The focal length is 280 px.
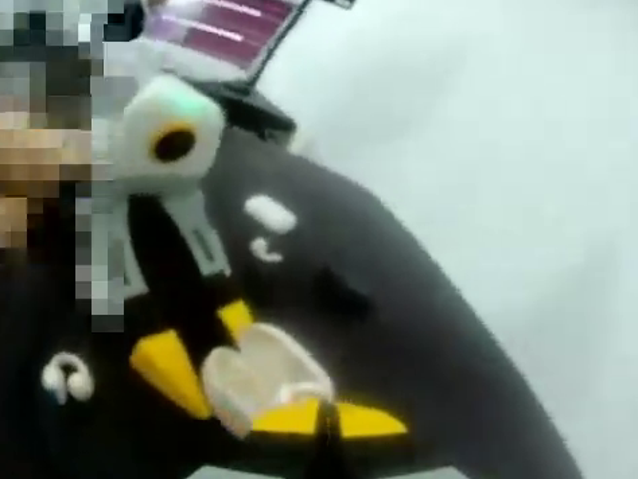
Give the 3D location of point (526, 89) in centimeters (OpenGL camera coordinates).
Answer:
(50.1, 39.4, -49.3)

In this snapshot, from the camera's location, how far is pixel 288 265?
0.955ft

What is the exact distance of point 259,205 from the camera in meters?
0.334

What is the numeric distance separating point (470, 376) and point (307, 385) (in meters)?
0.289

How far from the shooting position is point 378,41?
98.0 cm

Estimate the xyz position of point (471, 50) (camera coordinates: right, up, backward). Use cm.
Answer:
(44.4, 59.0, -62.9)

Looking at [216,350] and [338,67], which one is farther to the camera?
[338,67]

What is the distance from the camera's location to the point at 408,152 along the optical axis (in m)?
0.776

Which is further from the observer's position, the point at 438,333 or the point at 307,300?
the point at 438,333

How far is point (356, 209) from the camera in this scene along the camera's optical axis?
61.4 centimetres

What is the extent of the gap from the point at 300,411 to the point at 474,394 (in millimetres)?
286

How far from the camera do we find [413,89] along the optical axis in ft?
2.603

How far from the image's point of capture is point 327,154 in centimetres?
110.0

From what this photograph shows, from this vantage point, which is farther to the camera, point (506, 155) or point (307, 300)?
point (506, 155)

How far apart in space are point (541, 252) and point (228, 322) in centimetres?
57.3

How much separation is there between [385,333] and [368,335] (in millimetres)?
30

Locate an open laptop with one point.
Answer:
[221,20]

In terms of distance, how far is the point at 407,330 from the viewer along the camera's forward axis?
310 mm
